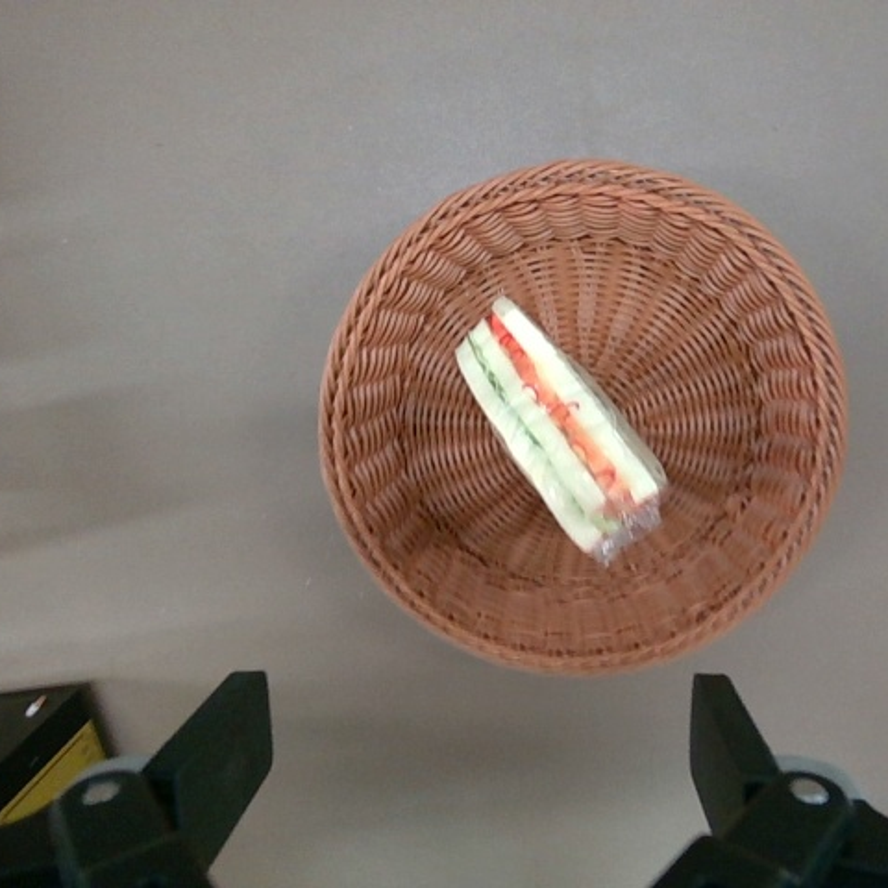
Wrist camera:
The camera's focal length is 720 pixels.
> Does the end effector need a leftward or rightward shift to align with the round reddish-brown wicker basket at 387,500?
left
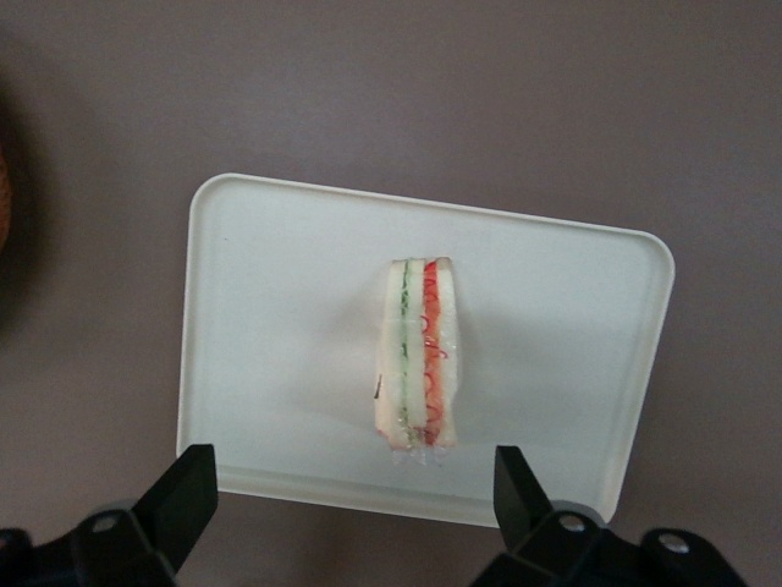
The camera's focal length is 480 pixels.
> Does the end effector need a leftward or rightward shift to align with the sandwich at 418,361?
right
